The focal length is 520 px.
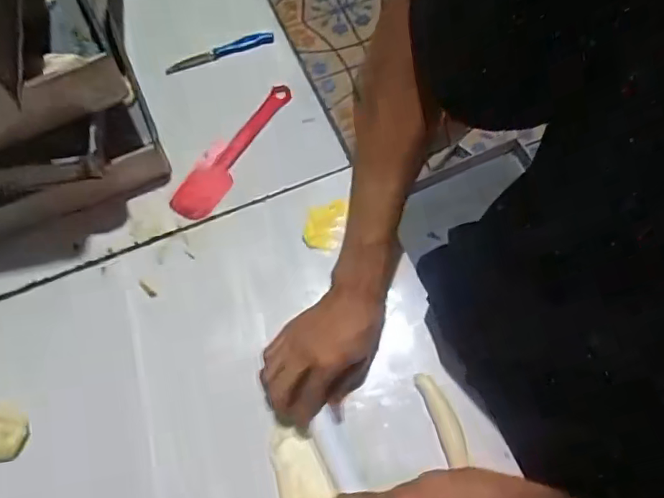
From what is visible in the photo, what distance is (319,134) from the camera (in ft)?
2.011

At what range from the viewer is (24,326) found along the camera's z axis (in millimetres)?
518

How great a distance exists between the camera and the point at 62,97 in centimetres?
46.1

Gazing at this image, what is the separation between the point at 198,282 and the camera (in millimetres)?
548

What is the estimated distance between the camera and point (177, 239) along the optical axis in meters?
0.562

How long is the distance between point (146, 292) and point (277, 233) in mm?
148

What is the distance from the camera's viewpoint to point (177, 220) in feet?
1.874

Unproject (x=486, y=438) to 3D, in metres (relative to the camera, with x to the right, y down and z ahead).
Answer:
(0.142, 0.175, 0.468)

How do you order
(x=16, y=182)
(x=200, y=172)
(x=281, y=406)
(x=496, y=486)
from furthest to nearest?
(x=200, y=172), (x=16, y=182), (x=281, y=406), (x=496, y=486)

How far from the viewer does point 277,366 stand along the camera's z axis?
0.448 m

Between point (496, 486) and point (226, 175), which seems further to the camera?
point (226, 175)

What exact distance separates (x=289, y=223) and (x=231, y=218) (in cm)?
6.3

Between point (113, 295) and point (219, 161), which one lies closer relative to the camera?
point (113, 295)

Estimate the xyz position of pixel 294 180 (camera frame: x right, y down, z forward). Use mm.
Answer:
(-42, -76, 588)

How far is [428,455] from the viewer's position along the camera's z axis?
47.2 centimetres

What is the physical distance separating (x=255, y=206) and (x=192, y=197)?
0.071 m

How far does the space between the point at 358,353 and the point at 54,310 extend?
1.039ft

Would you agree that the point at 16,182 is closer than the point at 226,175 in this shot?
Yes

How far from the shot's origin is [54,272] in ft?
1.812

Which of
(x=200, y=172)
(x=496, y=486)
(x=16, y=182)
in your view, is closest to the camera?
(x=496, y=486)

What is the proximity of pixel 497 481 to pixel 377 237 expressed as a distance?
22.0 centimetres

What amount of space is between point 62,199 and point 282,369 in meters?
0.305

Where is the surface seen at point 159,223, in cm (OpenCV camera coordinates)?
(-18.8, -2.8, 57.1)
